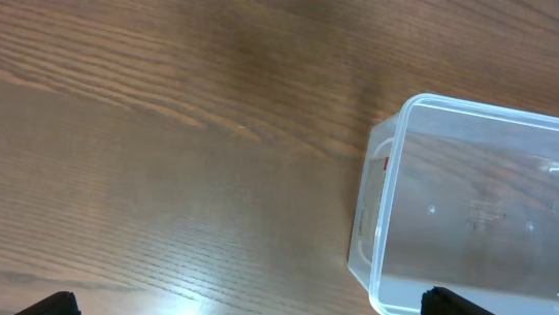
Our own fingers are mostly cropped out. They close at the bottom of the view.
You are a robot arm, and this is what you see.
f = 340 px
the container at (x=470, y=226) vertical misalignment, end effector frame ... down: 0.135 metres
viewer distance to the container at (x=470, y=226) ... 0.377 metres
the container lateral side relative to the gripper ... right
